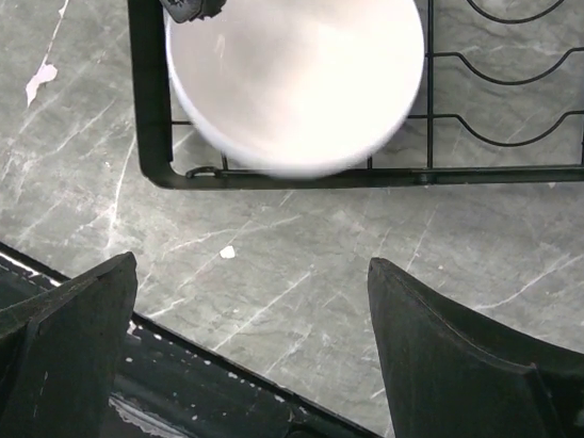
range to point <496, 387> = 7 centimeters
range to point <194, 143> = 31 centimeters
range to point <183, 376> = 34 centimeters
